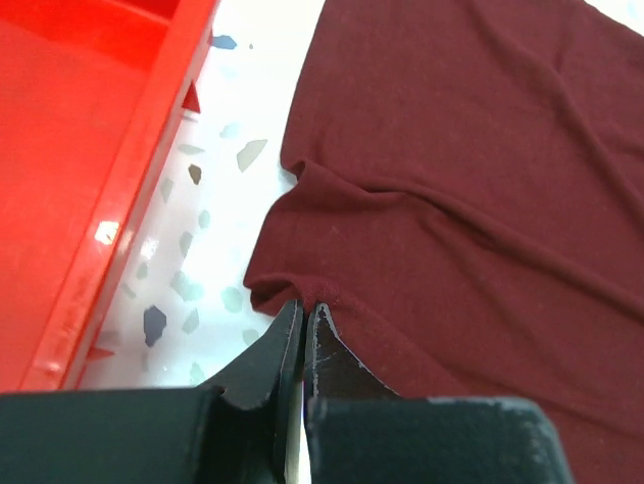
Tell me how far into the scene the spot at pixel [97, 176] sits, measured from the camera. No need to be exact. Roughly 23 cm
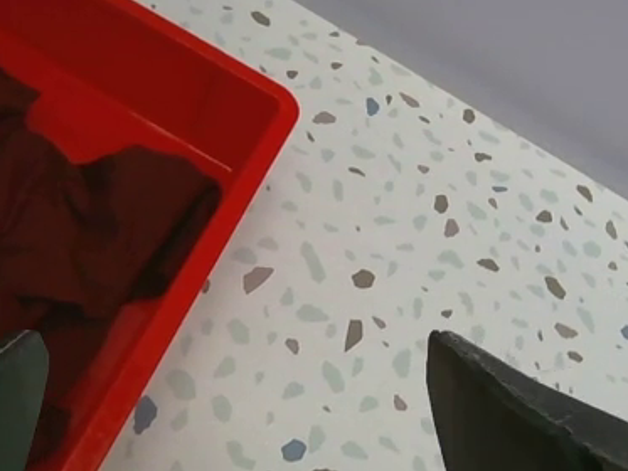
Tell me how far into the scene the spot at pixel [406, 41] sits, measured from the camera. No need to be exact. Roughly 63 cm
